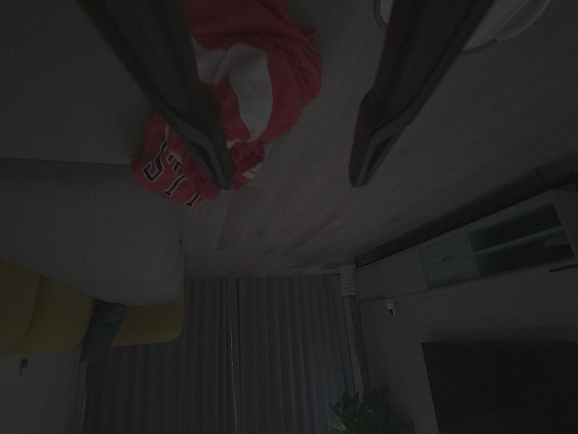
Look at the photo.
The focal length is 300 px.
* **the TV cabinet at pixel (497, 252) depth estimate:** 1.82 m.
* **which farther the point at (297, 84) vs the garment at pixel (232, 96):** The point at (297, 84).
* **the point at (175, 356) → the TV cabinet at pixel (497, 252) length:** 3.34 m.
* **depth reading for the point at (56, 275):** 1.25 m.
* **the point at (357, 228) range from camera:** 2.23 m.
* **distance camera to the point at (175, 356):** 3.40 m.
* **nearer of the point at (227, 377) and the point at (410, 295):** The point at (410, 295).
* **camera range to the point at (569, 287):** 1.60 m.
